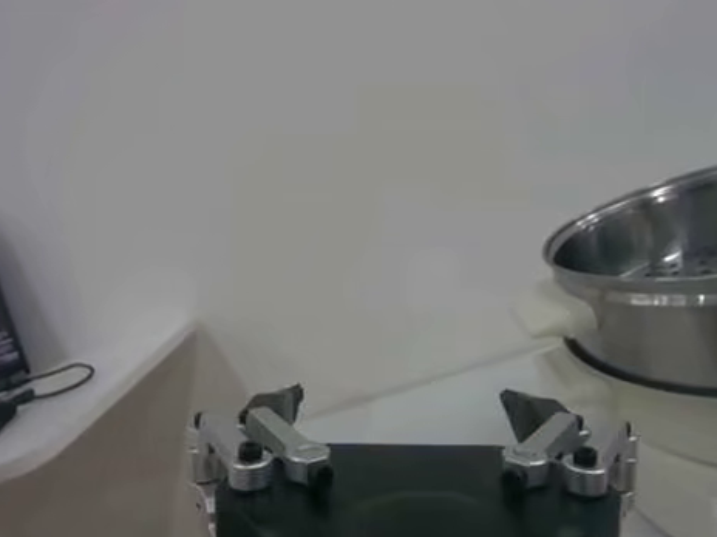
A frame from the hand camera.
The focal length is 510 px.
- camera to point x=87, y=440 distance pls
Use centimetres. A rough figure will do.
- Around 83 centimetres.
- how much further is point x=61, y=335 than point x=442, y=118 from the cam
Use centimetres. A rough figure will do.
- Around 12 centimetres.
- Calculate the distance from point x=442, y=118 to point x=118, y=347. Use centimetres. A rough figure will do.
- Around 55 centimetres.
- What distance separates point x=416, y=337 from the camera? Use centimetres. A rough figure will do.
- Around 74 centimetres.
